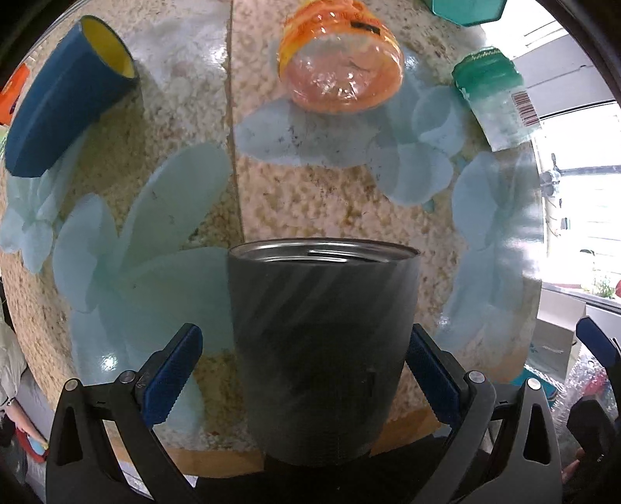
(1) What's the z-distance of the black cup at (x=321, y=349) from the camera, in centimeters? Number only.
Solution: 6.4
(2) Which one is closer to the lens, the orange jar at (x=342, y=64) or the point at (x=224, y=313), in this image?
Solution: orange jar at (x=342, y=64)
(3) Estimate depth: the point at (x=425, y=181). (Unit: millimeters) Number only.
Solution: 144
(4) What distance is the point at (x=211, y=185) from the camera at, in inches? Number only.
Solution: 4.9
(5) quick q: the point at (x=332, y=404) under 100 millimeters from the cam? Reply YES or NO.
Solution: YES
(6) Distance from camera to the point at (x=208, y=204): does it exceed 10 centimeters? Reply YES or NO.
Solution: YES
